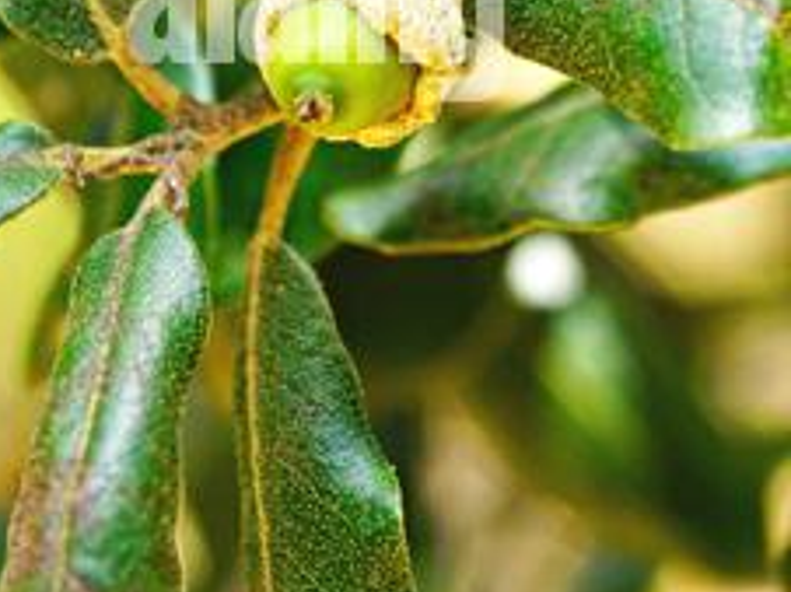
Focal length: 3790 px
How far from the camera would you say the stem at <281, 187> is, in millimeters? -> Approx. 290 mm.
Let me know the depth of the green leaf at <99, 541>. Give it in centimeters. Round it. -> Approx. 25 cm.
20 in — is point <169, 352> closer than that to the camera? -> Yep.
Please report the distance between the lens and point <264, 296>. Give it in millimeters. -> Approx. 284 mm.
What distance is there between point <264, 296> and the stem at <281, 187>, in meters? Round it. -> Approx. 0.01 m.
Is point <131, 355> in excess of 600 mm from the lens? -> Nope.
